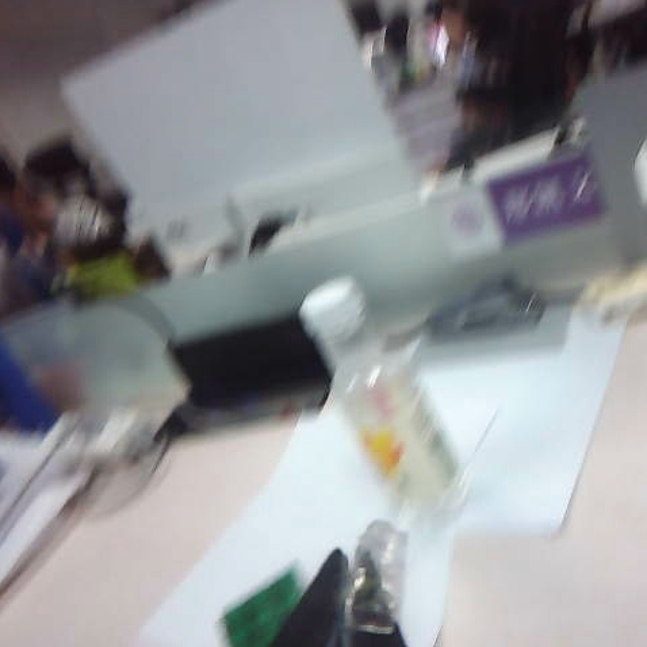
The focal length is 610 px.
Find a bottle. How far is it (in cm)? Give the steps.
Position in the image: (376, 390)
Edges: (315, 290), (444, 502)
Size in pixels = √((444 - 315)² + (502 - 290)²) = 248 px
Physical size ≈ 18.8 cm
Depth = focal length · physical size / size in pixels = 610 · 18.8 / 248 = 46.2 cm
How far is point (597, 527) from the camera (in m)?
0.420
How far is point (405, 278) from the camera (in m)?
0.748
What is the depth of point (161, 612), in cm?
51.3
